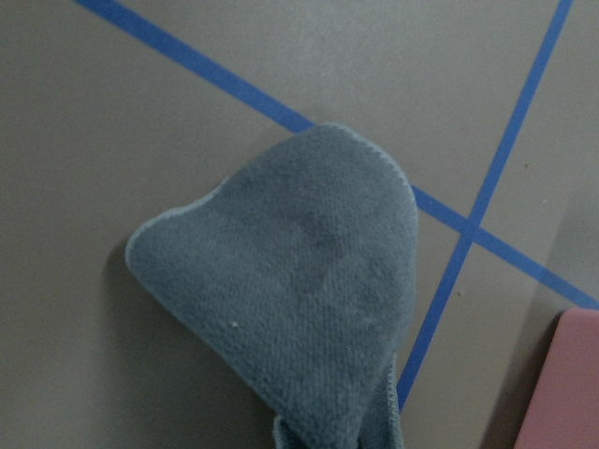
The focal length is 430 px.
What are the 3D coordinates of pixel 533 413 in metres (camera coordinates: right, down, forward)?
(0.147, 0.120, 0.272)

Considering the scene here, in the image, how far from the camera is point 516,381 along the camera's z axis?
11.01 inches

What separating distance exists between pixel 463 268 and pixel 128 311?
189 mm

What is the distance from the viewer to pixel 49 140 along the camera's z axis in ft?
0.603

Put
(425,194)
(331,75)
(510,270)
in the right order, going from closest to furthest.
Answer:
(331,75), (425,194), (510,270)

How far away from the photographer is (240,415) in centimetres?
21.8

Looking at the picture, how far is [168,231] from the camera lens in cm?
19.4

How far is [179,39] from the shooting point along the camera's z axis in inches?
7.91

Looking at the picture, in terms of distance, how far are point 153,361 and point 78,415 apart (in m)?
0.038

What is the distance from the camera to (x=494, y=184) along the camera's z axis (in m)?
0.269

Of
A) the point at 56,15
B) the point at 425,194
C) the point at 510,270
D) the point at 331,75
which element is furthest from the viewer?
the point at 510,270

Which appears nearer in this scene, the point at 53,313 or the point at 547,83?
the point at 53,313

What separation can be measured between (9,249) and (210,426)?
12.2 cm

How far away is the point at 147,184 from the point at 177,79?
51mm

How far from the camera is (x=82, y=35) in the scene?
7.37 inches

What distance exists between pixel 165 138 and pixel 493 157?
7.64 inches

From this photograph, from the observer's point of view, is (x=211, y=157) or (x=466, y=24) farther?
(x=466, y=24)

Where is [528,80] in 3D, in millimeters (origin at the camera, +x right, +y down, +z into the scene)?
(145, -91, 276)

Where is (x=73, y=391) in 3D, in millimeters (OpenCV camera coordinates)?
(-100, 74, 191)

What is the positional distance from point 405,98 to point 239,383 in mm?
177

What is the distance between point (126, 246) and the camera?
0.195 meters

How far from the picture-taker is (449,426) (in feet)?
0.861

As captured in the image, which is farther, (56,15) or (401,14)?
(401,14)
